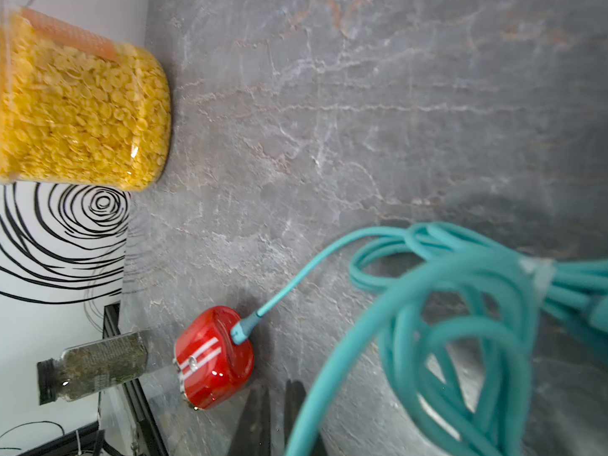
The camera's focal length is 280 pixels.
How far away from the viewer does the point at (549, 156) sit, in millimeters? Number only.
94
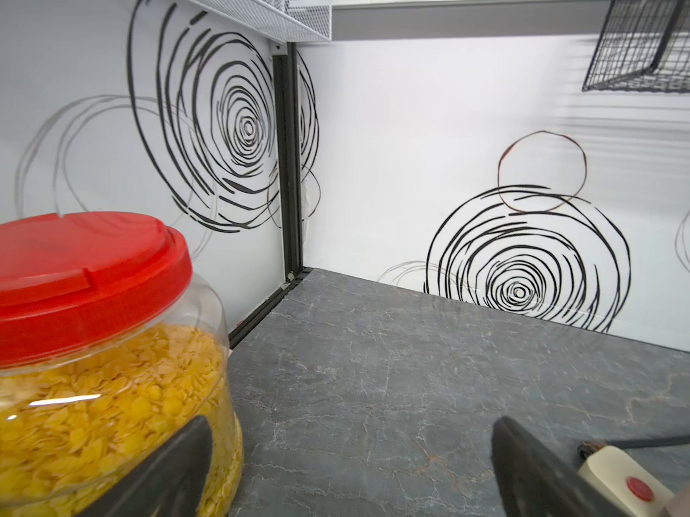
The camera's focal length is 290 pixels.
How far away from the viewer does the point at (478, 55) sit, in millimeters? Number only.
418
